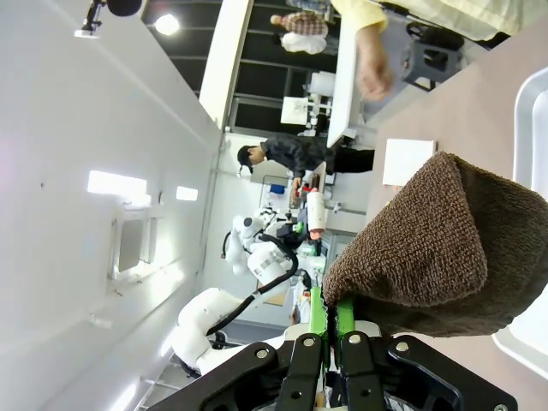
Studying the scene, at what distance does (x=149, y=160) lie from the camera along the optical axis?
304.8 cm

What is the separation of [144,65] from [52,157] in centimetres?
140.8

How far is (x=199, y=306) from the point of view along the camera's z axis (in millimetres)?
936

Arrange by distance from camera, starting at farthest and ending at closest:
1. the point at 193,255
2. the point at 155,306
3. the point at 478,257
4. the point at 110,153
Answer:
the point at 193,255 > the point at 155,306 > the point at 110,153 > the point at 478,257

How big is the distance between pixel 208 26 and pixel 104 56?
13.027 feet

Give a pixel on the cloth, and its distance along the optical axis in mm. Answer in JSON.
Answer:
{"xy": [437, 258], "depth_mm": 102}

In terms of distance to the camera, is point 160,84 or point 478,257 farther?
point 160,84

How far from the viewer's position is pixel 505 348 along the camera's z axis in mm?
275

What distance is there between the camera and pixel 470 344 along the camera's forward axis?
1.246 feet

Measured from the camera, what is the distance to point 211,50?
5.214 meters

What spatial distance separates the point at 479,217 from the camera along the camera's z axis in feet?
0.374

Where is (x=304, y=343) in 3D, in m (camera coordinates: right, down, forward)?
(0.012, 0.043, 0.098)

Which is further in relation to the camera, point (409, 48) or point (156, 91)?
point (156, 91)

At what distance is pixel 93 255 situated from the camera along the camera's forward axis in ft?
7.247

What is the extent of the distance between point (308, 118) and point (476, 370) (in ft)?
15.021

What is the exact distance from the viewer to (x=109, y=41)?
6.234 ft

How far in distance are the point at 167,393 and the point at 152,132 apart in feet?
9.974

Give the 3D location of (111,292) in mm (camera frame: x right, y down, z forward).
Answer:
(-1421, 701, 2524)
